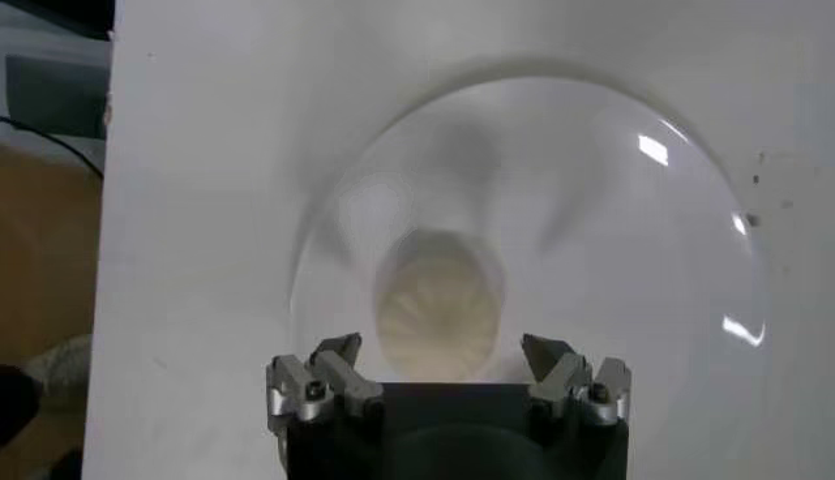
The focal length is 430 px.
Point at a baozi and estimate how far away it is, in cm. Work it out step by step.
Position in the image: (440, 309)
Edge pixels: (377, 318), (497, 318)
Size in pixels = 497 − 377 = 120 px
True size ≈ 8.2 cm
Distance from the camera = focal length × true size / size in pixels = 430 × 8.2 / 120 = 29.4 cm
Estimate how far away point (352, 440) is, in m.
0.132
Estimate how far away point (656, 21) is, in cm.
29.7
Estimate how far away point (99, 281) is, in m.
0.274
